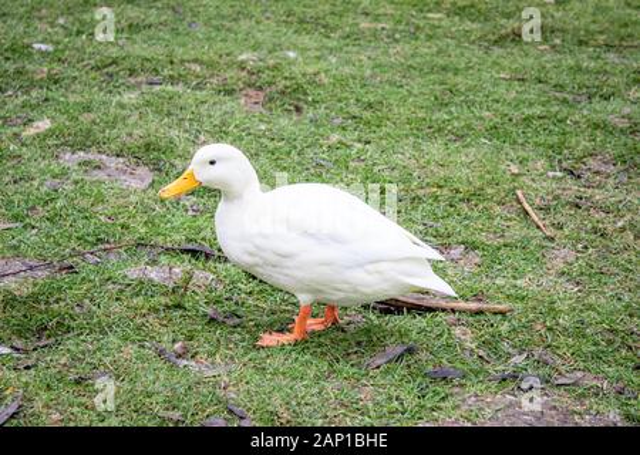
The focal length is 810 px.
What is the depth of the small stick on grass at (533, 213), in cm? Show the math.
Opposite edges: (515, 190), (550, 238)
Actual size ≈ 34.5 cm
Apparent size = sqrt((550 - 515)^2 + (238 - 190)^2) = 59 px
Depth = focal length * actual size / apparent size = 810 * 34.5 / 59 = 473.6 cm
